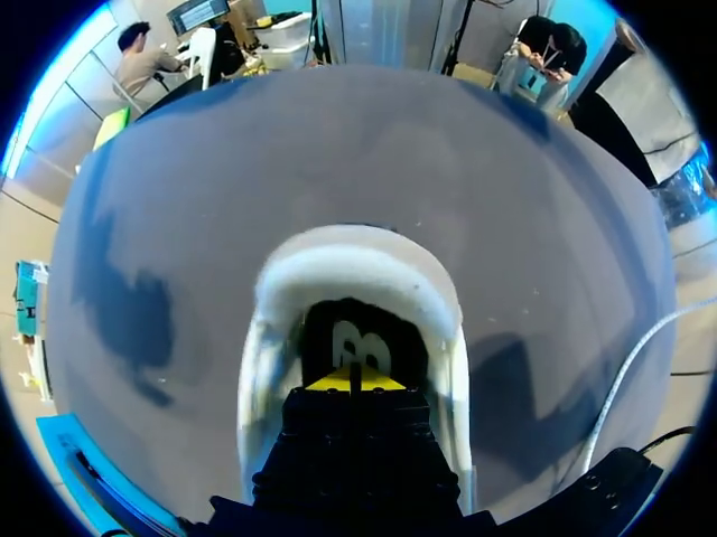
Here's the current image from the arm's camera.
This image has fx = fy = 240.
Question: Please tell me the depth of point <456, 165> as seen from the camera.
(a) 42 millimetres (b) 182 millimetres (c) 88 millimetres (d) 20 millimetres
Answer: (b) 182 millimetres

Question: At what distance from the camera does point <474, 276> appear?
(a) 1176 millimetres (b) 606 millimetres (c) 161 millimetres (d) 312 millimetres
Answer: (c) 161 millimetres

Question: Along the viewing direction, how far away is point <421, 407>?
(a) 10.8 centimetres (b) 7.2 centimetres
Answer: (b) 7.2 centimetres

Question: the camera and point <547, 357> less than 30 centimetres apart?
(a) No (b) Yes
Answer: (b) Yes

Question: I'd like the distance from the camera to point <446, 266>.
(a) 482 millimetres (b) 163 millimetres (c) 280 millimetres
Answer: (b) 163 millimetres

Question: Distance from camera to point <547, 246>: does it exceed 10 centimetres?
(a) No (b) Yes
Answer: (b) Yes

